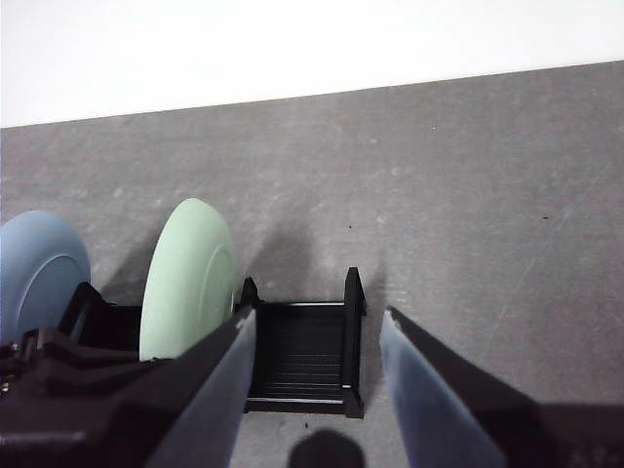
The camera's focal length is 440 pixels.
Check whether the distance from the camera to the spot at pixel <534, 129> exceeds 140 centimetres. No.
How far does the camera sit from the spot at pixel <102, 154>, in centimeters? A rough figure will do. 75 centimetres.
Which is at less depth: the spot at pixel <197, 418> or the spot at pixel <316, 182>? The spot at pixel <197, 418>.
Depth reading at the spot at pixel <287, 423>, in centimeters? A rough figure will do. 42 centimetres.
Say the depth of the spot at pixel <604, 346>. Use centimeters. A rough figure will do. 41 centimetres.
